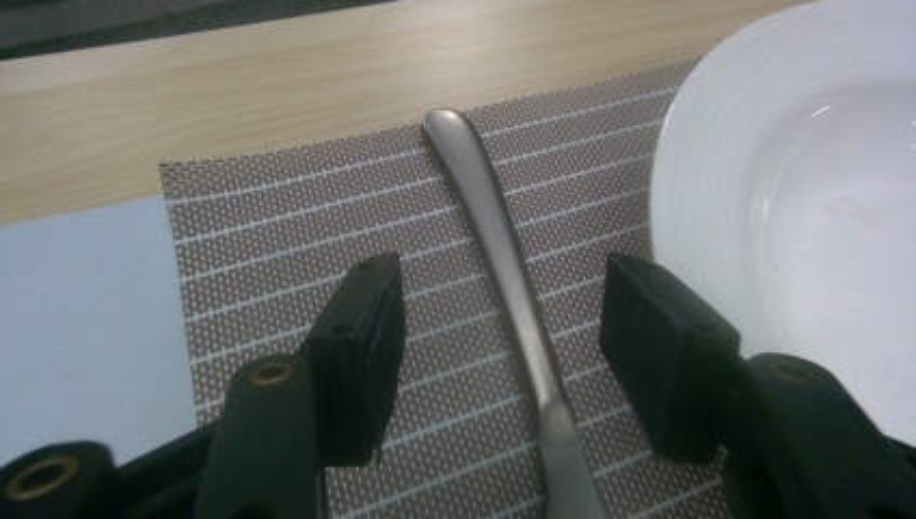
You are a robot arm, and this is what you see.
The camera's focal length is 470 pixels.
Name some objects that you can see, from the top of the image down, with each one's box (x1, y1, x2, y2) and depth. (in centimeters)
white plate: [650, 0, 916, 443], 14.7 cm
brown woven placemat: [162, 63, 728, 517], 14.4 cm
silver metal knife: [421, 110, 607, 519], 12.0 cm
light blue paper: [0, 197, 194, 465], 12.7 cm

